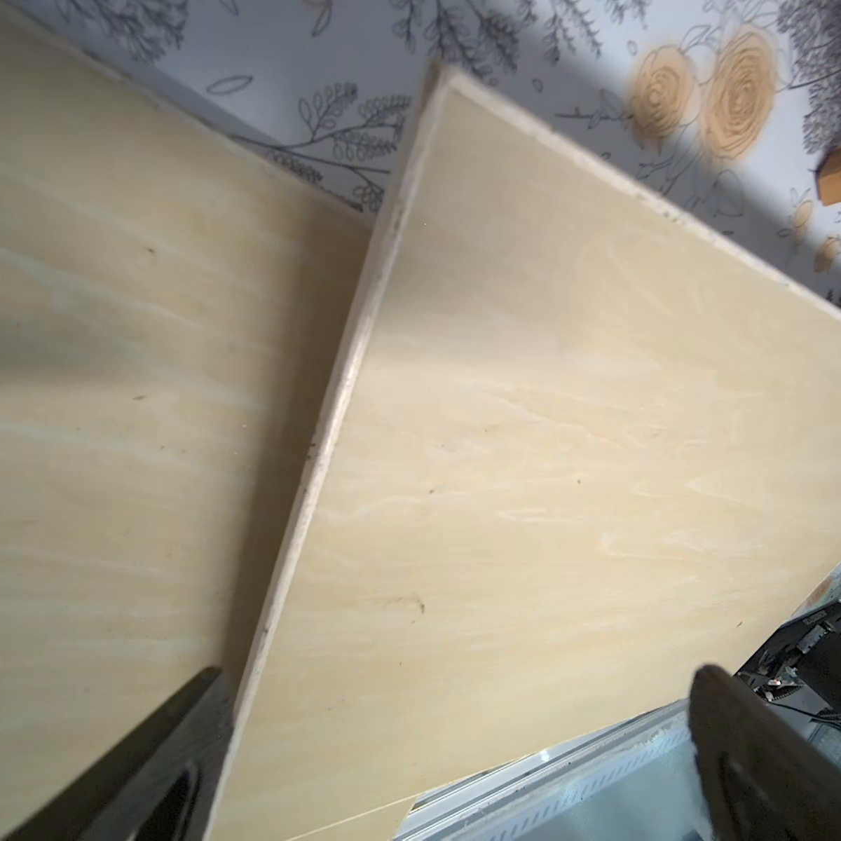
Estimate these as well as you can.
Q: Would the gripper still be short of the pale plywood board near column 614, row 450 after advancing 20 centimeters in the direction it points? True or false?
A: False.
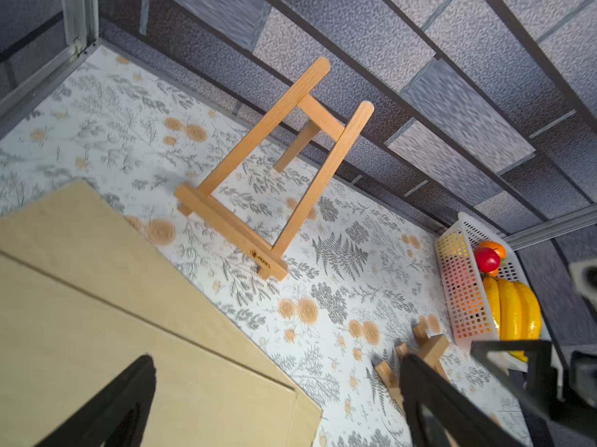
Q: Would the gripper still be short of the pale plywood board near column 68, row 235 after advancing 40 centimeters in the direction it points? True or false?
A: False.
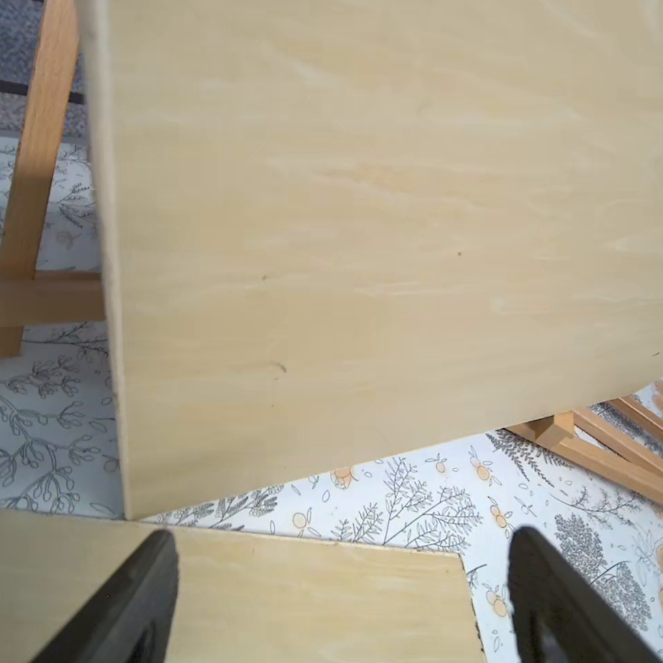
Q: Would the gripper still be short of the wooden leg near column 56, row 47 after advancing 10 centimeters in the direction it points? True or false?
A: True.
